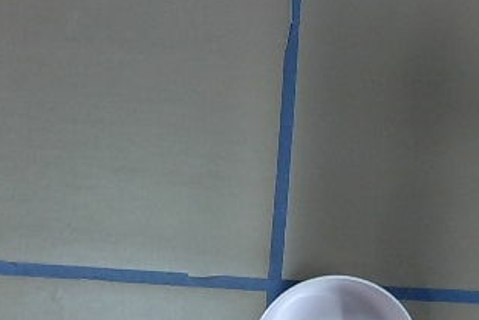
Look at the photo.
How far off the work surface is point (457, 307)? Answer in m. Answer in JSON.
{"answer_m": 0.00}

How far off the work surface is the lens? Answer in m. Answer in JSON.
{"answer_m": 0.53}

